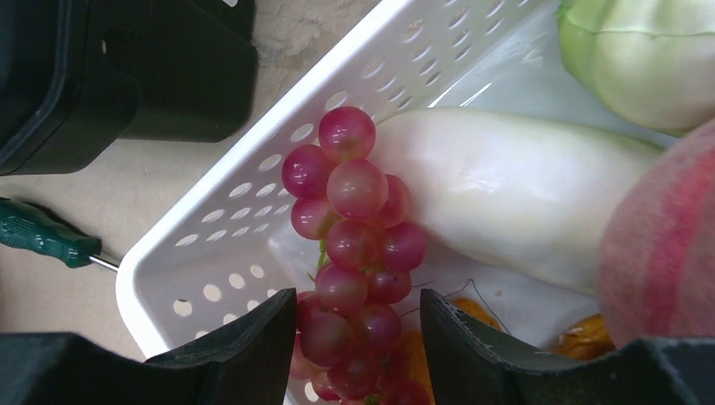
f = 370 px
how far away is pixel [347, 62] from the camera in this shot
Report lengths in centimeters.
9.8 cm.

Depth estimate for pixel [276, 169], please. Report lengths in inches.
5.0 in.

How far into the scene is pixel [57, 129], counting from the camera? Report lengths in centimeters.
9.7 cm.

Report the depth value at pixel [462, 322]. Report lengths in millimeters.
99 mm.

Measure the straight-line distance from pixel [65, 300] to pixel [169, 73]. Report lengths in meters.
0.210 m.

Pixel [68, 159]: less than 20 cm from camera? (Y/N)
Y.

